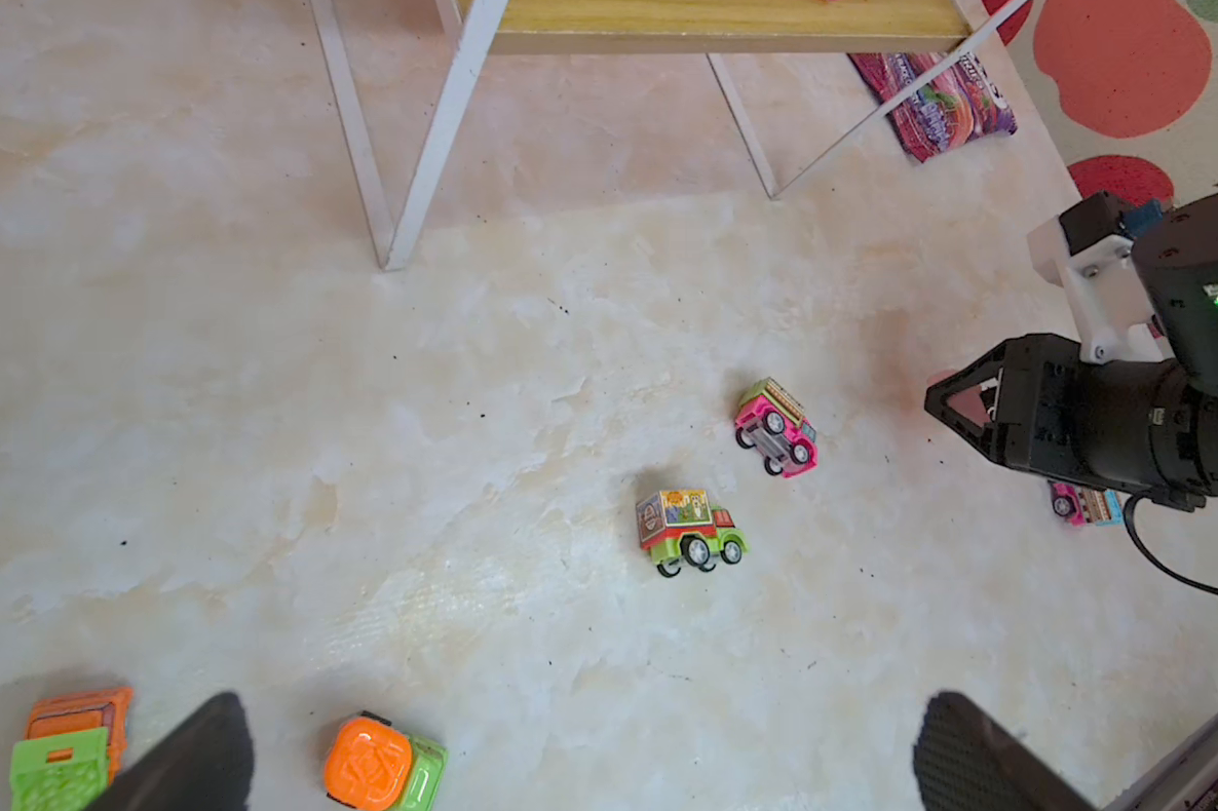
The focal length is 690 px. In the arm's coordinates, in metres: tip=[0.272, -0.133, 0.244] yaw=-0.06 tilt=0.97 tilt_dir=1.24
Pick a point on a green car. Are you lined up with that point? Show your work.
Green car: pixel (61, 778)
Spot straight below the gripper: (376, 702)
Offset right in the image ≈ -0.099 m
Offset up in the image ≈ -0.019 m
Image right, in the arm's axes = (cos(yaw), sin(yaw)) = (cos(-0.06), sin(-0.06)) = (0.998, -0.060)
Image up, in the arm's axes = (-sin(yaw), cos(yaw)) = (0.060, 0.998)
Move = offset right · image right + offset up · image up = -0.099 · (0.998, -0.060) + (-0.019) · (0.060, 0.998) = (-0.100, -0.013) m
New position = tip + move = (0.272, -0.133) + (-0.100, -0.013) = (0.172, -0.146) m
Distance to move = √((-0.100)² + (-0.013)²) = 0.101 m
Lined up (within 0.02 m)? 0.101 ≥ 0.02, so no
